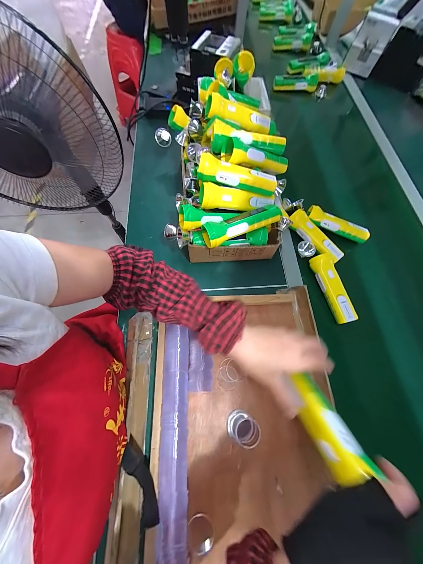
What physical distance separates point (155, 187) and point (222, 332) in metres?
0.502

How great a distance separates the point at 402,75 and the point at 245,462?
4.696 feet

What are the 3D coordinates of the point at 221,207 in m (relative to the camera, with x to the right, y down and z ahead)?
(0.020, -0.157, 0.426)

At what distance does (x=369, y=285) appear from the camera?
1110 mm

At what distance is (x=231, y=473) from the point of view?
1.151 ft

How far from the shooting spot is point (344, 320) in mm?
447

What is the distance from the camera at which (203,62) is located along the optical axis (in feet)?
2.017

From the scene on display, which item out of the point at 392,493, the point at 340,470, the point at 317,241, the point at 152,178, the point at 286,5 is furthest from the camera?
the point at 286,5

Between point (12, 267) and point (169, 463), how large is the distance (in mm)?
353

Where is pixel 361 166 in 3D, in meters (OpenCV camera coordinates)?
(0.783, -0.603, 1.046)

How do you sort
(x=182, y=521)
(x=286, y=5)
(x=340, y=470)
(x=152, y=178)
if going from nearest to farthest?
(x=340, y=470) < (x=182, y=521) < (x=152, y=178) < (x=286, y=5)

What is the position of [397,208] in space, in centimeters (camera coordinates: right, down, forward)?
(97.0, -38.2, 104.5)

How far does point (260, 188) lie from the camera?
0.420 m

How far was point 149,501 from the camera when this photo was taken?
310 mm

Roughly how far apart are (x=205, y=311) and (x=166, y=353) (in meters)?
0.151

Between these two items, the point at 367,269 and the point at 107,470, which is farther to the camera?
the point at 367,269

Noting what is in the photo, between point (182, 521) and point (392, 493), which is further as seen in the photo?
point (182, 521)

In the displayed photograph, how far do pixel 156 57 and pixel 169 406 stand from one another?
1353 mm

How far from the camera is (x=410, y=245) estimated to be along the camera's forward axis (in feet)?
3.463

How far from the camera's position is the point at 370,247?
115.7 centimetres

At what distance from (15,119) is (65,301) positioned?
47.5 centimetres

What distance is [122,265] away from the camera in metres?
0.288
